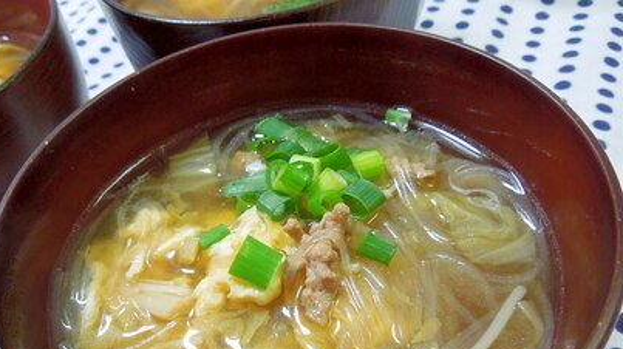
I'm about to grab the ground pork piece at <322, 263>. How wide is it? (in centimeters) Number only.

1.0

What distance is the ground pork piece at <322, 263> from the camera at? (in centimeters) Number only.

20.2

